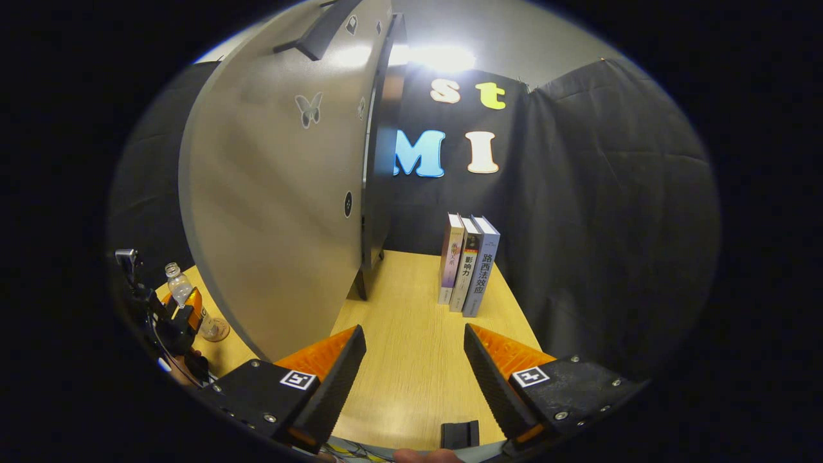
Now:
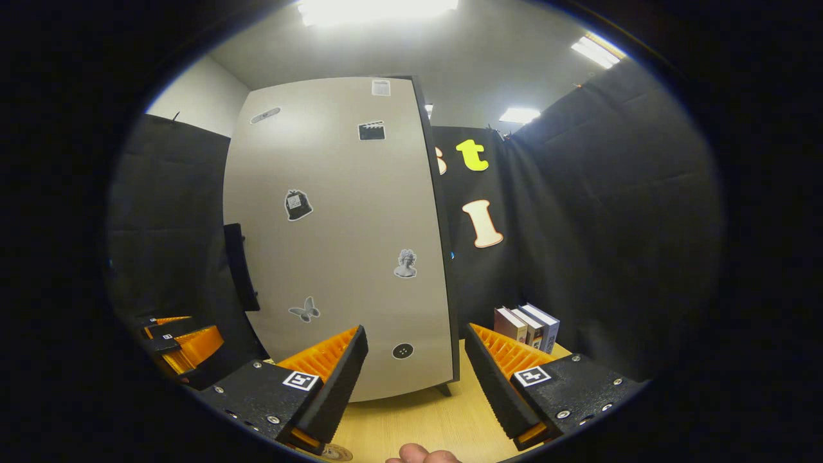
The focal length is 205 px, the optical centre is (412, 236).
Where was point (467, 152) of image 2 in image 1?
[485, 92]
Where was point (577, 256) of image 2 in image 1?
[570, 208]
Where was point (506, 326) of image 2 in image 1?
[447, 227]
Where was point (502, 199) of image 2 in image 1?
[510, 137]
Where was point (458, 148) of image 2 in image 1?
[477, 86]
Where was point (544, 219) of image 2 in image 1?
[547, 165]
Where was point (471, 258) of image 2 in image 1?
[461, 179]
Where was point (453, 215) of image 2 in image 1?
[454, 138]
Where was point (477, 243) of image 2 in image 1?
[470, 167]
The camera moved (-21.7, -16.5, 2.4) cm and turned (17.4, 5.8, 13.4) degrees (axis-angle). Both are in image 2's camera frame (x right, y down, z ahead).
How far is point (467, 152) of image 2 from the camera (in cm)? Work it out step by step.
Match in image 1: (485, 92)
Lens distortion: too large to triangulate
Estimated depth ≈ 123.5 cm
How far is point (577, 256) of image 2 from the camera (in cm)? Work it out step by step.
Match in image 1: (570, 208)
Lens distortion: too large to triangulate
Estimated depth ≈ 73.7 cm
